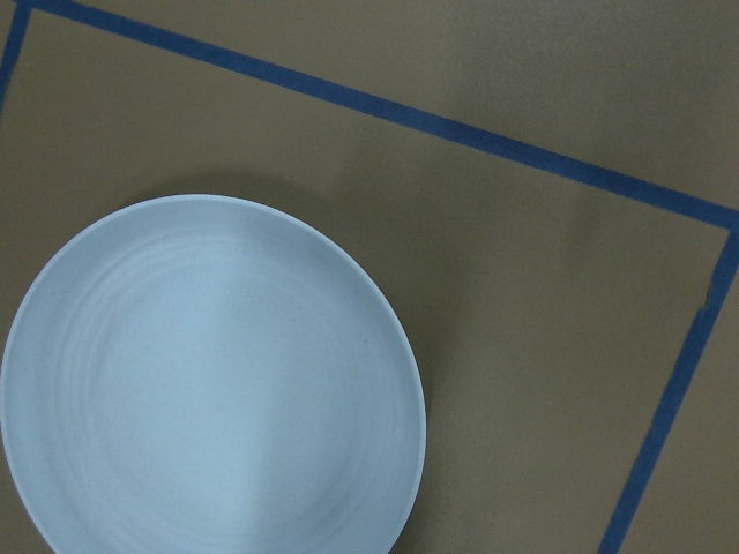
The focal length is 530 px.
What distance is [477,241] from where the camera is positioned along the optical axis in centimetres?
27.5

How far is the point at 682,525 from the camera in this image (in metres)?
0.27

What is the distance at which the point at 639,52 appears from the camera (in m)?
0.26

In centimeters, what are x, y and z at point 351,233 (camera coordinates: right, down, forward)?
(-1.0, -2.2, 28.4)

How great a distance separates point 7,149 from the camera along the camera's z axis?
0.30 metres

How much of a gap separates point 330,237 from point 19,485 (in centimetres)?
21.7

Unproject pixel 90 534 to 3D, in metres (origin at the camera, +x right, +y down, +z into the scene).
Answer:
(-0.155, 0.143, 0.293)

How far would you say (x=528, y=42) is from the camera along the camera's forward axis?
265 millimetres

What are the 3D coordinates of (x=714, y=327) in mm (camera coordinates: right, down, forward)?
(169, 26, 263)

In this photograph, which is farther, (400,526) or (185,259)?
(185,259)

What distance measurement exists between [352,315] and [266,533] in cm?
13.3

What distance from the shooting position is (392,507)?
269 millimetres

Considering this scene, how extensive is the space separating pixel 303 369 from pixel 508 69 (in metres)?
0.19

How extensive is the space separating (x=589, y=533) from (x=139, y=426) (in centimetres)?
25.0

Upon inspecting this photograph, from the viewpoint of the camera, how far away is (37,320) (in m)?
0.28

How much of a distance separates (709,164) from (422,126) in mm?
141

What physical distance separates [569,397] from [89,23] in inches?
12.86

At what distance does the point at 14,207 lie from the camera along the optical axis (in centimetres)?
30.7

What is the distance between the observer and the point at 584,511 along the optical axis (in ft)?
0.91

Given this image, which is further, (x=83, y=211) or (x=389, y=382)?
(x=83, y=211)
